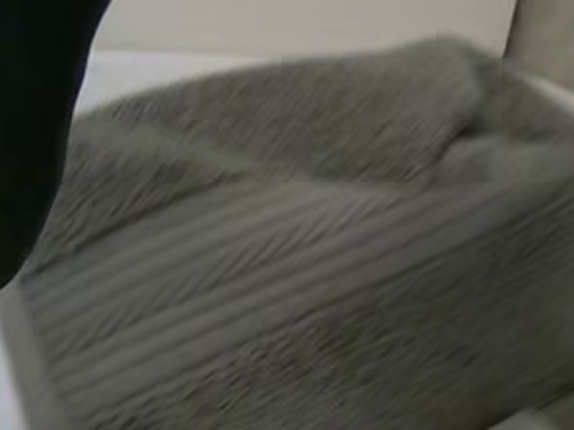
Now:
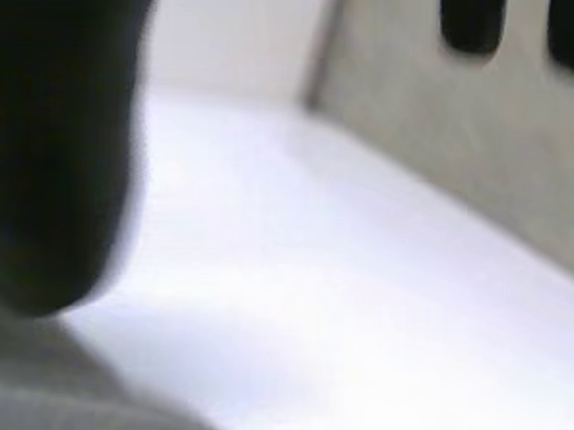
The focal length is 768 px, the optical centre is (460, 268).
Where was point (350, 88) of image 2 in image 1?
[555, 39]
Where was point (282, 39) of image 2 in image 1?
out of view
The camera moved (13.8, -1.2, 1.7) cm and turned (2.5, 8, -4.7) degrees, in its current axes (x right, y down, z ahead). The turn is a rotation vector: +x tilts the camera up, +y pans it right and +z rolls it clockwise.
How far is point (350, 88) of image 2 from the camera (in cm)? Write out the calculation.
Match in image 1: (555, 39)
Lens distortion: small
With the camera's turn undone = (555, 39) rotated by (-2.5, -8, 4.7) degrees = (464, 81)
Parallax in x = 464 − 350 = 114 px
Pixels from centre = 464 − 460 = 4 px
Depth = (focal length × move right − pixels from centre × move ahead) ÷ parallax = (768 × 13.8 − 4 × 1.7) ÷ 114 = (10598.4 − 6.8) ÷ 114 = 10591.6 ÷ 114 = 92.9 cm
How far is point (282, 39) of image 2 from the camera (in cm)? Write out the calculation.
Match in image 1: out of view, so can't triangulate
Estimated depth ≈ 89.8 cm
